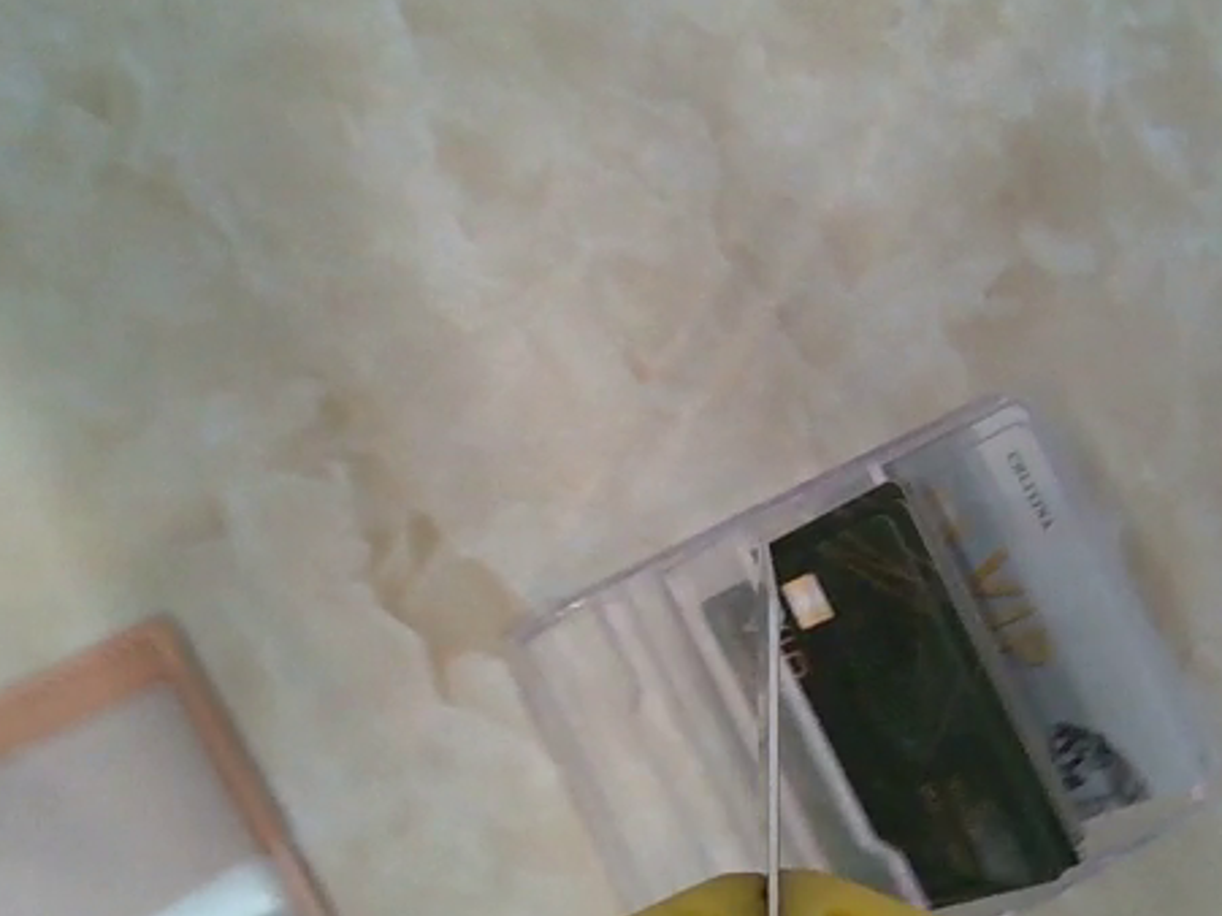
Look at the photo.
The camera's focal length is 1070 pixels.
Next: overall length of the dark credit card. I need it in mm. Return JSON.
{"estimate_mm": 88}
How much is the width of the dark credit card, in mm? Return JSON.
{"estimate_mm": 37}
